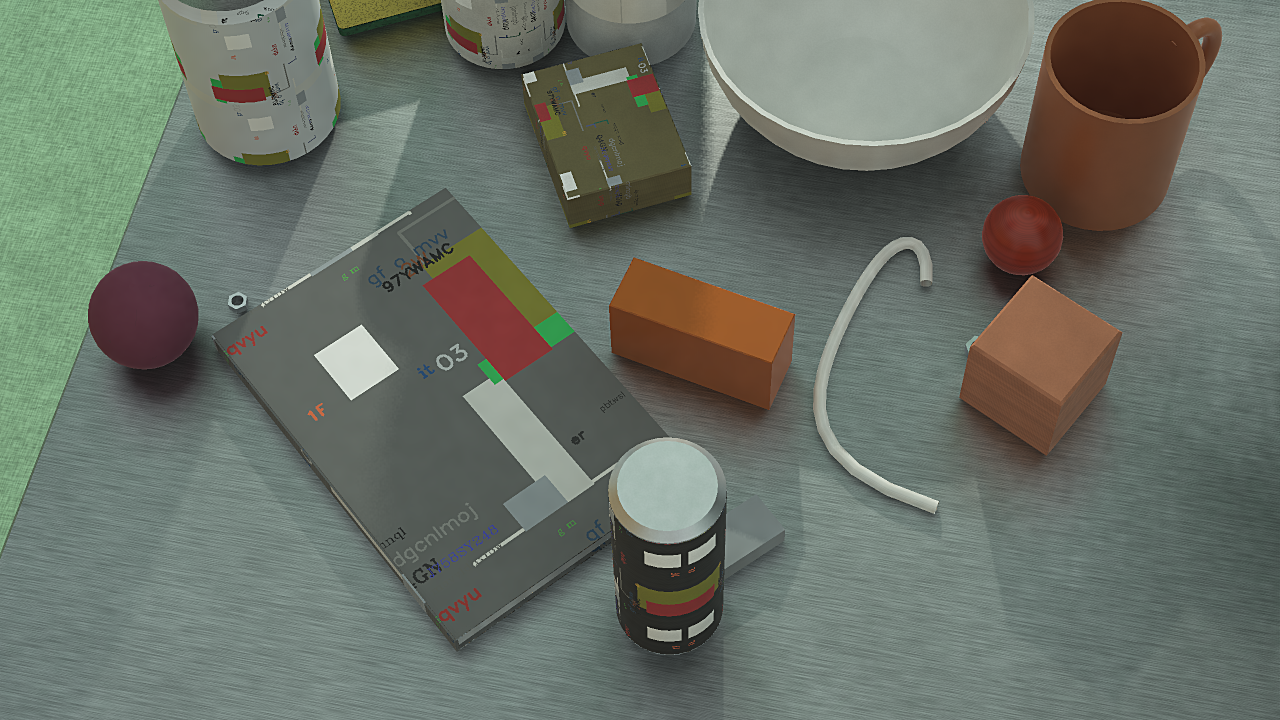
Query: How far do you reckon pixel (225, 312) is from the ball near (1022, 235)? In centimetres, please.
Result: 42.7 cm
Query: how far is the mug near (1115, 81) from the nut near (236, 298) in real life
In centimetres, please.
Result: 49.6 cm
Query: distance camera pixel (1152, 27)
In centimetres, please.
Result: 117.3 cm
